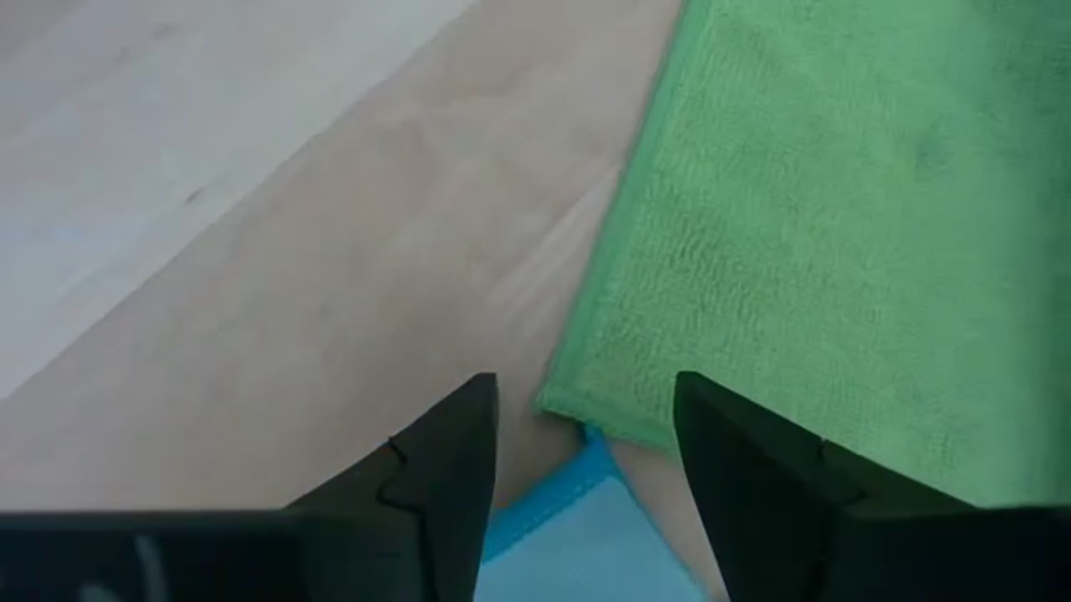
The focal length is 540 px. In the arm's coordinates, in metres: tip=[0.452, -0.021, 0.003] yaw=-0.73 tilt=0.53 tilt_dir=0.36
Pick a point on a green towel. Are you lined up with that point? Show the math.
Green towel: at (830, 260)
Where the gripper would land: (581, 398)
Gap right in the image ≈ 0.064 m
Gap up in the image ≈ 0.032 m
Image right, in the arm's axes = (cos(yaw), sin(yaw)) = (cos(-0.73), sin(-0.73)) = (0.745, -0.667)
Image up, in the arm's axes = (-sin(yaw), cos(yaw)) = (0.667, 0.745)
Move = gap right · image right + gap up · image up = 0.064 · (0.745, -0.667) + 0.032 · (0.667, 0.745) = (0.069, -0.019) m
New position = tip + move = (0.452, -0.021) + (0.069, -0.019) = (0.521, -0.040) m
Distance to move = √(0.069² + (-0.019)²) = 0.072 m
Lined up (within 0.02 m)? 0.072 ≥ 0.02, so no
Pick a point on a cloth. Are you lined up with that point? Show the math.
Cloth: at (574, 545)
Where the gripper would land: (581, 398)
Gap right in the image ≈ -0.004 m
Gap up in the image ≈ -0.027 m
Image right, in the arm's axes = (cos(yaw), sin(yaw)) = (cos(-0.73), sin(-0.73)) = (0.745, -0.667)
Image up, in the arm's axes = (-sin(yaw), cos(yaw)) = (0.667, 0.745)
Move = gap right · image right + gap up · image up = -0.004 · (0.745, -0.667) + (-0.027) · (0.667, 0.745) = (-0.021, -0.017) m
New position = tip + move = (0.452, -0.021) + (-0.021, -0.017) = (0.431, -0.038) m
Distance to move = √((-0.021)² + (-0.017)²) = 0.027 m
Lined up (within 0.02 m)? 0.027 ≥ 0.02, so no
